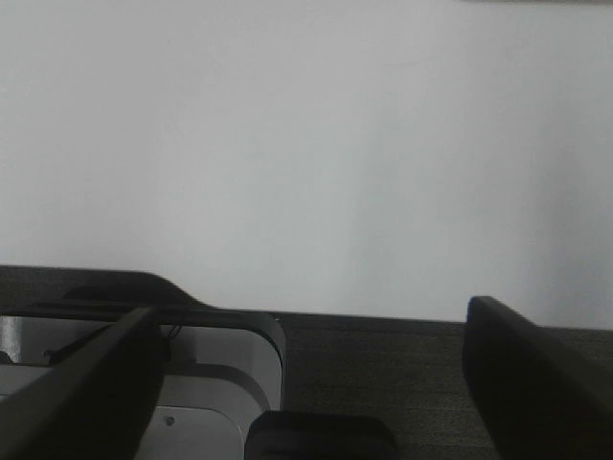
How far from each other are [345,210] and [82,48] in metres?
0.21

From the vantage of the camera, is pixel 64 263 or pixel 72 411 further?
pixel 64 263

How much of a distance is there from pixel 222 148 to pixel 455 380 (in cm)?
115.8

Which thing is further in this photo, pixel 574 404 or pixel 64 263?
pixel 64 263

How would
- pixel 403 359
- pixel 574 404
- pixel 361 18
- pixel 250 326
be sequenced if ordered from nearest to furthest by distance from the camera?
pixel 574 404 → pixel 361 18 → pixel 250 326 → pixel 403 359

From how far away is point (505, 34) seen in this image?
0.32m

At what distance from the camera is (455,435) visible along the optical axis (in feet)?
4.22

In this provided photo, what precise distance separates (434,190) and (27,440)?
0.29 meters

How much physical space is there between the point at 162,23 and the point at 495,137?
0.785 feet

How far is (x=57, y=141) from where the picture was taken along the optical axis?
1.095 ft

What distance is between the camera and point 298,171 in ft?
1.08

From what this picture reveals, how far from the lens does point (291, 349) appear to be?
1.28m

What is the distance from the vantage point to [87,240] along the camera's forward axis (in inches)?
13.20

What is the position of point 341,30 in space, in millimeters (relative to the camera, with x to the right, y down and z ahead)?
(24, -124, 327)

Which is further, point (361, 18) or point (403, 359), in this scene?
point (403, 359)

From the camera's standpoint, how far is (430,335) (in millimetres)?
1272

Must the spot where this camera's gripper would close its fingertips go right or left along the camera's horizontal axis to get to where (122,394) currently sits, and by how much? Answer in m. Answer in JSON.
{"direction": "left", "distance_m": 0.037}

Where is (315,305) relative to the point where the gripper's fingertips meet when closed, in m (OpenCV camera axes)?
(0.006, 0.032, 0.211)

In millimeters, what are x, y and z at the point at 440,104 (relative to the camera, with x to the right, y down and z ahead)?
(90, -74, 326)

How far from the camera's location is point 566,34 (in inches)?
12.70

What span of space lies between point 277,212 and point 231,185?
0.121 feet

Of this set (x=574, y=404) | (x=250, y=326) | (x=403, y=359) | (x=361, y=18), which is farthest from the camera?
(x=403, y=359)

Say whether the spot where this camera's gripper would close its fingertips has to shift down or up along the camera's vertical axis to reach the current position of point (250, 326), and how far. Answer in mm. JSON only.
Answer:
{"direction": "down", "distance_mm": 147}

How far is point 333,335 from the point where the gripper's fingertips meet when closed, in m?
1.20

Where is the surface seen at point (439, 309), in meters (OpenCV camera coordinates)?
(0.091, 0.065, 0.329)

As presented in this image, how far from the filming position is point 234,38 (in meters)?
0.33

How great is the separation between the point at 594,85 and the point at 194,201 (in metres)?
0.28
